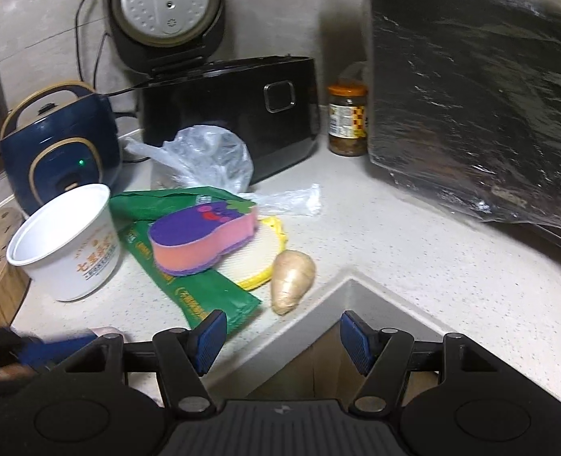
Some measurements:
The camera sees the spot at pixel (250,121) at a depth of 0.37 m.
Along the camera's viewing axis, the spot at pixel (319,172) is 0.45 m out.
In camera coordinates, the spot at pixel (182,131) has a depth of 0.35 m.
